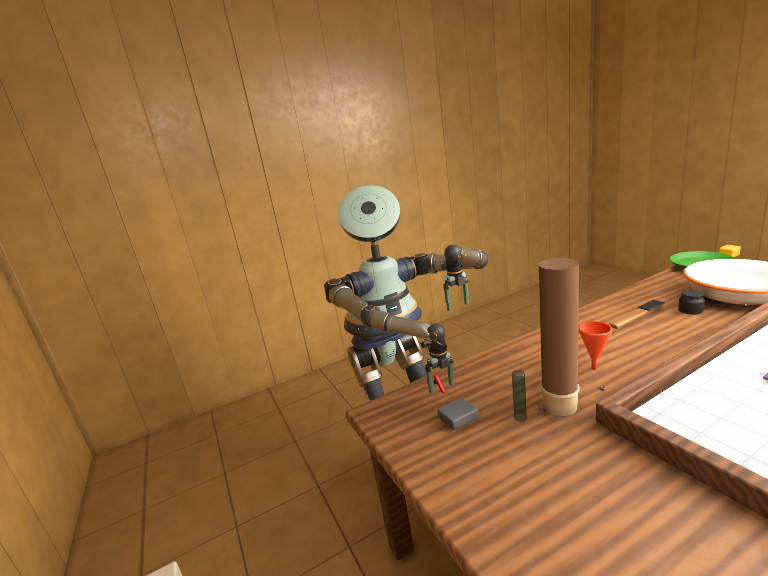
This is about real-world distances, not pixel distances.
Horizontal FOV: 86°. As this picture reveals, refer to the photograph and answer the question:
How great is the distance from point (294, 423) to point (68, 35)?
2.703 metres

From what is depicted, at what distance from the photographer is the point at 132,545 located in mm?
2124

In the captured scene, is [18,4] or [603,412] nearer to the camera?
[603,412]

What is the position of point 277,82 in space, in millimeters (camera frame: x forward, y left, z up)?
(2885, 747, 1442)

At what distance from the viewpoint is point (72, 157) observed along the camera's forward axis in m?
2.456

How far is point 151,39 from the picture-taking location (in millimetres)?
2502

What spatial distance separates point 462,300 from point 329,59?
8.006ft

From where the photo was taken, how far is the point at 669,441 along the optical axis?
1.178 m

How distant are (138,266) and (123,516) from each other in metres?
1.505

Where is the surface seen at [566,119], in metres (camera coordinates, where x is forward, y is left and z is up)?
(4.241, -1.883, 1.739)

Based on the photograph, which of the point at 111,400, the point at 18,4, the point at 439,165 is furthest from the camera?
the point at 439,165

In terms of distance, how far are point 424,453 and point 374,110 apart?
272.5 centimetres

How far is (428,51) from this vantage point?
132.25 inches

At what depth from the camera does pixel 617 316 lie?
81.71 inches

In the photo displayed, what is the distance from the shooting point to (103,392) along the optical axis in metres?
2.824

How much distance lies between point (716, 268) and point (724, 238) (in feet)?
6.352

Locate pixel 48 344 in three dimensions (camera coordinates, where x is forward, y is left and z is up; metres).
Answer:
(2.614, 2.134, -0.359)

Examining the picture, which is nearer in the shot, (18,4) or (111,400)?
(18,4)

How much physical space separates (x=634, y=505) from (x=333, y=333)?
2.700 metres

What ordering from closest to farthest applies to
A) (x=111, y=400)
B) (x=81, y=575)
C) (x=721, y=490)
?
(x=721, y=490)
(x=81, y=575)
(x=111, y=400)

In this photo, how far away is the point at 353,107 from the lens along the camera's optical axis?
317.7 centimetres

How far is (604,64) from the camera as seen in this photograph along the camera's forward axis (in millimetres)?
4147

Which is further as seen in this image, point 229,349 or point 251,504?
point 229,349
